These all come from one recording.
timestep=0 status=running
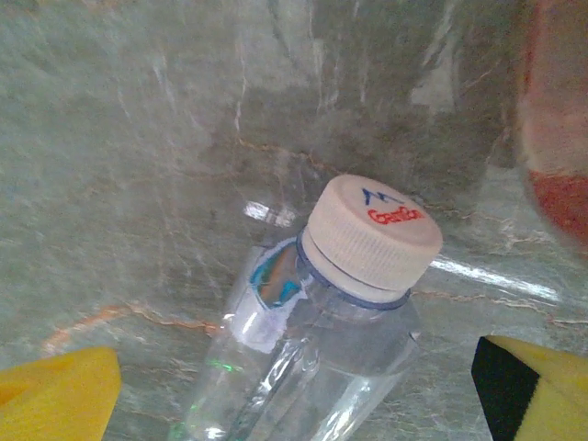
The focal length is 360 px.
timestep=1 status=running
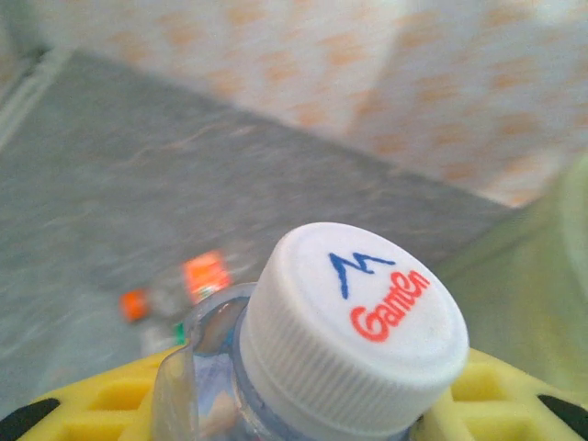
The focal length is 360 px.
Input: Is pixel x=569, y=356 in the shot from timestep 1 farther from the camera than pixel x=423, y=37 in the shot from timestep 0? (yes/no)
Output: yes
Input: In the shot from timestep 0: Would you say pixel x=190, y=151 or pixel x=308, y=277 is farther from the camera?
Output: pixel x=190, y=151
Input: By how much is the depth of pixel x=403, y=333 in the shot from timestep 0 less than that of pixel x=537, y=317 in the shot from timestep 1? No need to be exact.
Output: 172 mm
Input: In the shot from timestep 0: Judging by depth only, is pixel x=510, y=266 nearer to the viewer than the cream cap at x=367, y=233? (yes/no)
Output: no
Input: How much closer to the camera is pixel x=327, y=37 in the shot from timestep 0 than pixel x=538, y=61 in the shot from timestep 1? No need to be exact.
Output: 348 mm
